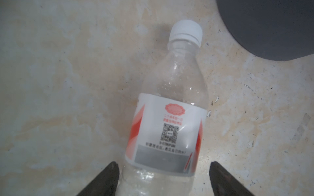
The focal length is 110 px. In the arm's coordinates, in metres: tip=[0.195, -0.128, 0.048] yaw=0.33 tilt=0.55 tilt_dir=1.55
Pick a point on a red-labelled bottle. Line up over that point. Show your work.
Red-labelled bottle: at (170, 122)
Where the gripper would land: (152, 146)
Offset right in the picture ≈ 0.005 m
Offset up in the picture ≈ 0.034 m
Picture right, in the arm's axes = (cos(yaw), sin(yaw)) = (cos(0.33), sin(0.33)) = (0.946, 0.324)
Picture up, in the arm's axes = (-sin(yaw), cos(yaw)) = (-0.324, 0.946)
Move = offset right * picture right + offset up * picture up = 0.005 * (0.946, 0.324) + 0.034 * (-0.324, 0.946) = (-0.006, 0.034) m
Target = tip + move = (0.195, -0.128) + (-0.006, 0.034) = (0.189, -0.094) m
Length of the move = sqrt((-0.006)^2 + 0.034^2) = 0.035 m
Lined up already (within 0.02 m)? 0.035 >= 0.02, so no
